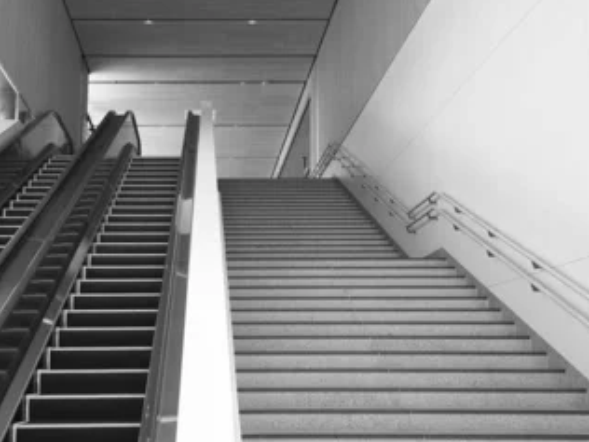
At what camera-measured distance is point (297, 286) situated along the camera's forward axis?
7784 millimetres

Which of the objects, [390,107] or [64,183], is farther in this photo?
[390,107]

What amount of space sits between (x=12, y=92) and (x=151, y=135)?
1149 centimetres

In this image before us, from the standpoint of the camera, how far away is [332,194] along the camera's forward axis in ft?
44.0

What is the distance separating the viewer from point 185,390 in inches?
155

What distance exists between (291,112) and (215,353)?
18.3 meters

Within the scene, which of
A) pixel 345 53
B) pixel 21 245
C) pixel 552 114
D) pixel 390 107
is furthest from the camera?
pixel 345 53

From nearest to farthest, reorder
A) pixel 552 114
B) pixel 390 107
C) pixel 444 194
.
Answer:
pixel 552 114 → pixel 444 194 → pixel 390 107

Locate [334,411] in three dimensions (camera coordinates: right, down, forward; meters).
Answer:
(0.25, 1.18, 5.41)

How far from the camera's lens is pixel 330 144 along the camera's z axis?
15.7m

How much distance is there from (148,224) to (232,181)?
497 centimetres

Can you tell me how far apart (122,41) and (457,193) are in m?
10.4

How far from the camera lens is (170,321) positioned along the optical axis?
464 centimetres

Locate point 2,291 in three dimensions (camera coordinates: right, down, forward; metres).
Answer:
(-1.52, 0.37, 4.40)

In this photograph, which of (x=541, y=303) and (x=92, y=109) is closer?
(x=541, y=303)

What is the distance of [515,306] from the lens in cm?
709

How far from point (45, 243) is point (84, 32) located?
484 inches

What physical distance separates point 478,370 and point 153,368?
277cm

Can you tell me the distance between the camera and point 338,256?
9740mm

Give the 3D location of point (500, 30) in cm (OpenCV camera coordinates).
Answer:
(171, -159, 754)

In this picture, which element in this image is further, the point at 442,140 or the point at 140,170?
the point at 140,170

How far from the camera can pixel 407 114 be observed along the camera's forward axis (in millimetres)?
10511

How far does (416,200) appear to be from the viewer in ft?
33.7
